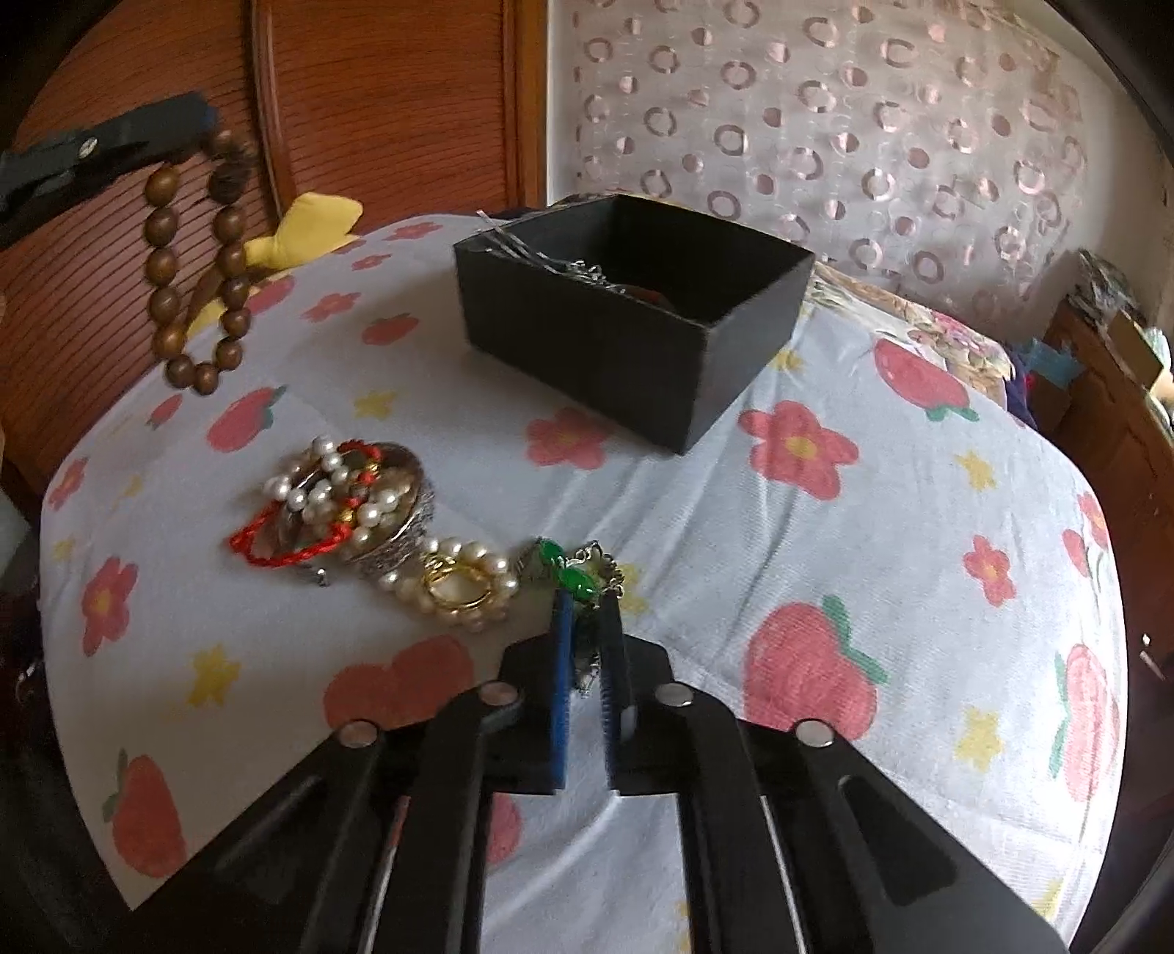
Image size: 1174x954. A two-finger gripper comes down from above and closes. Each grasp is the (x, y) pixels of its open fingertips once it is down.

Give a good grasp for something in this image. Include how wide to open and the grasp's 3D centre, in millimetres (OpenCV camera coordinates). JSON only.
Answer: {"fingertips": [[331, 611], [418, 445]], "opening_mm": 73, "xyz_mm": [-72, 8, 144]}

